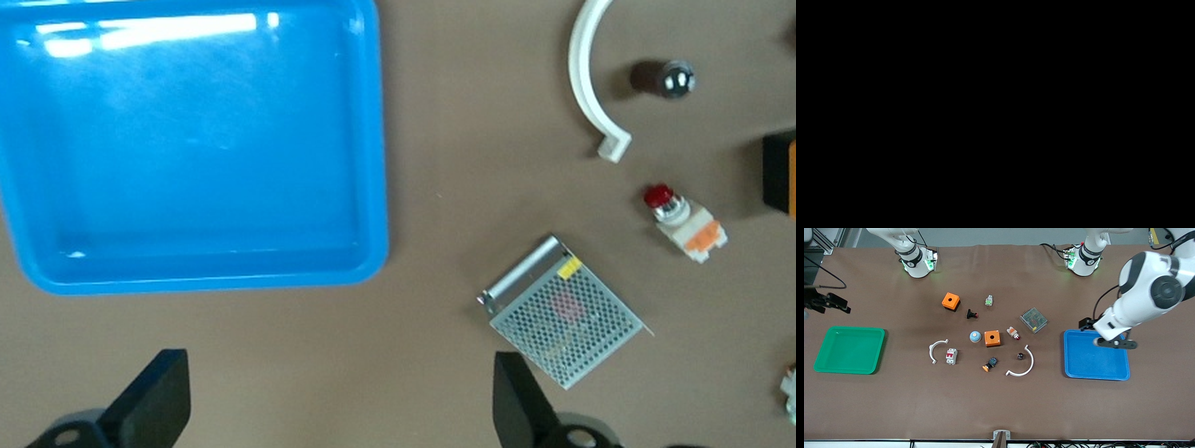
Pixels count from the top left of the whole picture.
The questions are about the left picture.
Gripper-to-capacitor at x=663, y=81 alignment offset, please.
right 23.6cm; up 12.2cm
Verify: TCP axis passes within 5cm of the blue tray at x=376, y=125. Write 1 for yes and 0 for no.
0
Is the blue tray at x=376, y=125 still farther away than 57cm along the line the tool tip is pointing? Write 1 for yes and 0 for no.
0
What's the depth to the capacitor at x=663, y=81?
40.1cm
